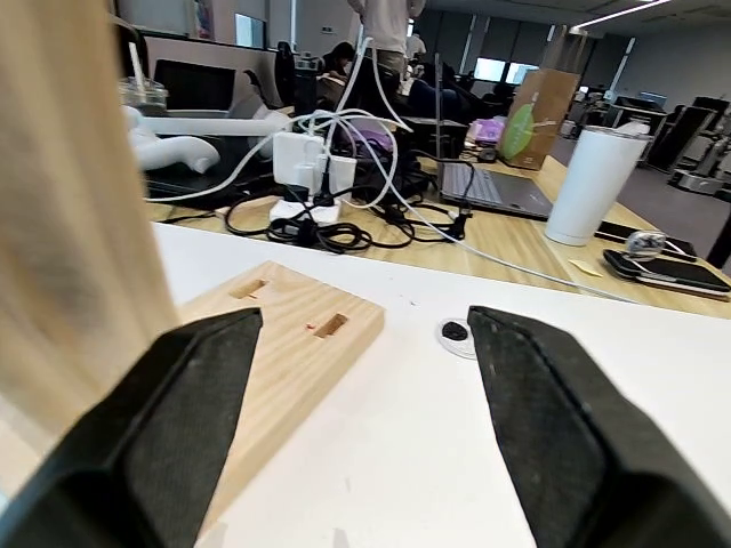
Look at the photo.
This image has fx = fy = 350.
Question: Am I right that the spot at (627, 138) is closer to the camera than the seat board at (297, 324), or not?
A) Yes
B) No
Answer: B

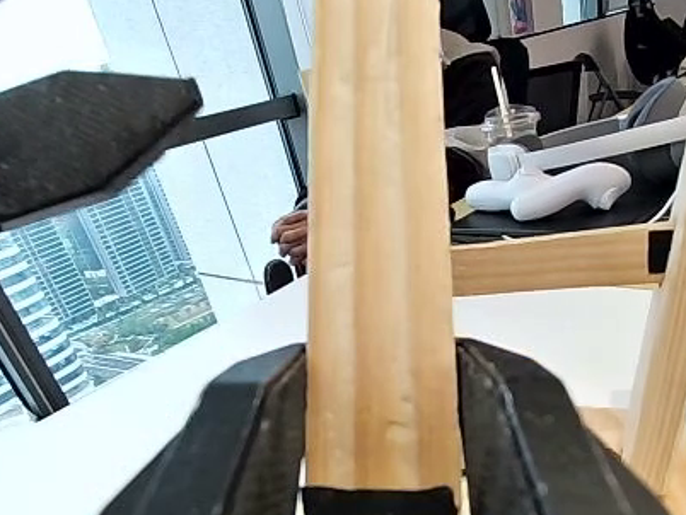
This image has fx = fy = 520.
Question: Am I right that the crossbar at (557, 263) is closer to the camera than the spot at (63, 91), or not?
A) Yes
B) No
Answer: B

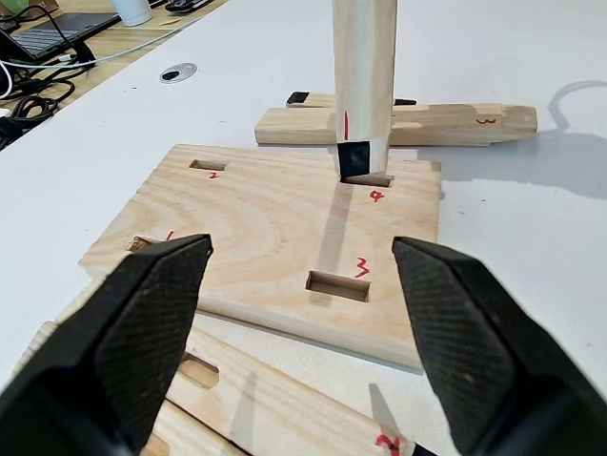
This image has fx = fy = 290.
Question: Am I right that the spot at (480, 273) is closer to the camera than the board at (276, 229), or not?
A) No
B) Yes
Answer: B

